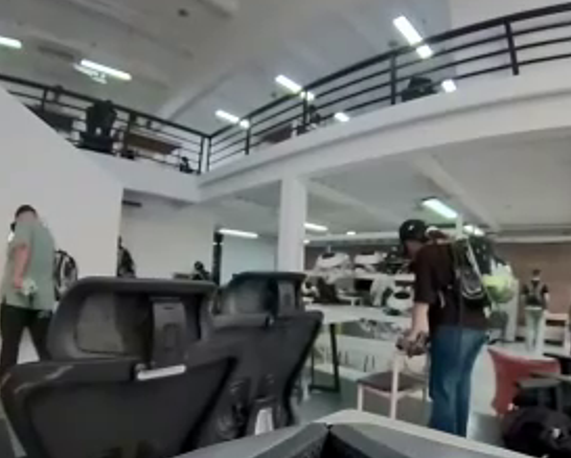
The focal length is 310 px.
**Identify whichever of the spot at x=429, y=162 and the spot at x=61, y=195 lies farther from the camera.**
spot at x=429, y=162

**How far away from the viewer does the spot at x=90, y=433 sit (centimetres)?**
49

**Depth estimate for the spot at x=264, y=233, please. Measure in centimetres.**
657

